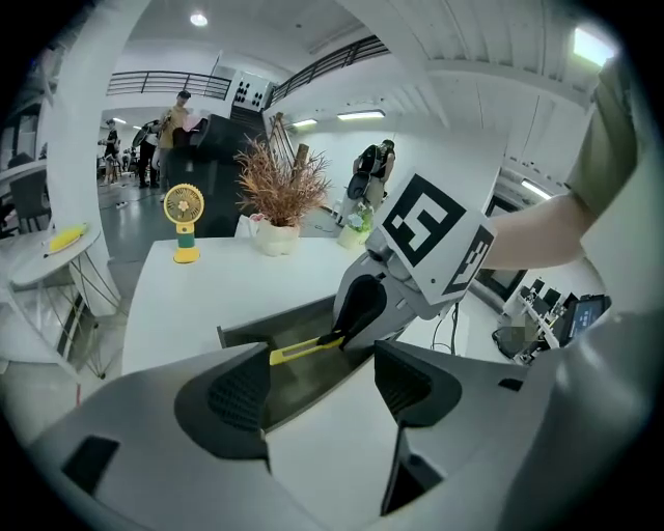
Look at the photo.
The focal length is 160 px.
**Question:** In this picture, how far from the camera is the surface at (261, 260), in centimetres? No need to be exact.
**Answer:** 36 centimetres

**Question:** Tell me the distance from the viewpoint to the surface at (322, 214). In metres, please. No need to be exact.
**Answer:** 3.49 metres

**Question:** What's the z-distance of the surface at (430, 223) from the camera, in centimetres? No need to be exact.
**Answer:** 9 centimetres

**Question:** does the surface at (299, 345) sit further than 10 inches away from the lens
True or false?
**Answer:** false

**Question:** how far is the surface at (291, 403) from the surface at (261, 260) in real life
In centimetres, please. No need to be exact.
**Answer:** 30 centimetres

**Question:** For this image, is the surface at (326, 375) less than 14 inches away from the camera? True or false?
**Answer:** true

